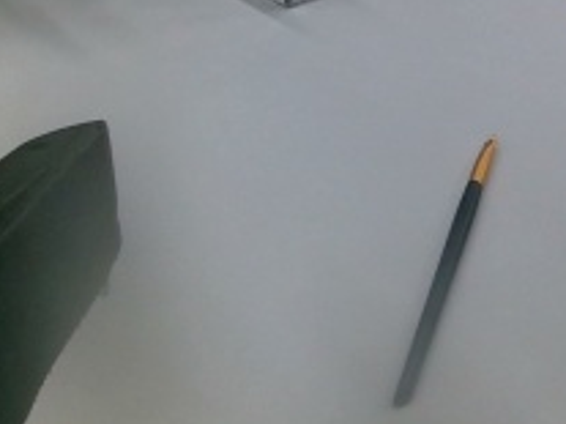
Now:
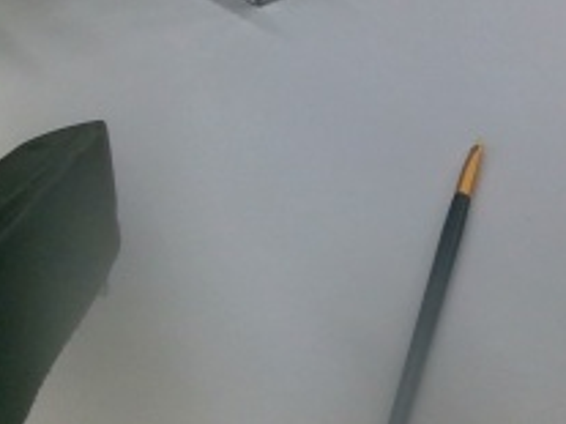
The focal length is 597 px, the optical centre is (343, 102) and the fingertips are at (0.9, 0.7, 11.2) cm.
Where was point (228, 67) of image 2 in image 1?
[257, 62]
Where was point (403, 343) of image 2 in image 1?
[404, 342]
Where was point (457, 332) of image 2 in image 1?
[459, 330]
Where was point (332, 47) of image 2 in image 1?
[355, 49]
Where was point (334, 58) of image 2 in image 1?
[358, 59]
